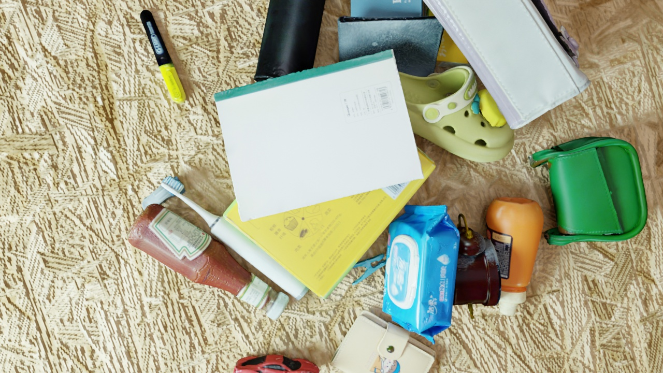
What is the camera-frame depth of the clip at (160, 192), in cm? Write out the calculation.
Opposite edges: (141, 204), (183, 185)
Real size across the view ~ 5.9 cm
Size in pixels = sqrt((183 - 141)**2 + (204 - 185)**2) = 46 px
Focal length ~ 480 px
Depth = focal length * real size / size in pixels = 480 * 5.9 / 46 = 61.6 cm
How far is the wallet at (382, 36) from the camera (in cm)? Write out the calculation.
Opposite edges: (338, 46), (439, 46)
Real size across the view ~ 12.1 cm
Size in pixels = 439 - 338 = 101 px
Depth = focal length * real size / size in pixels = 480 * 12.1 / 101 = 57.5 cm
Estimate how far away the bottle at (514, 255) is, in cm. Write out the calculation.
Opposite edges: (514, 197), (514, 314)
Real size across the view ~ 14.7 cm
Size in pixels = 314 - 197 = 117 px
Depth = focal length * real size / size in pixels = 480 * 14.7 / 117 = 60.3 cm
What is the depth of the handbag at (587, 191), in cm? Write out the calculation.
Opposite edges: (529, 164), (640, 164)
Real size across the view ~ 13.9 cm
Size in pixels = 640 - 529 = 111 px
Depth = focal length * real size / size in pixels = 480 * 13.9 / 111 = 60.1 cm
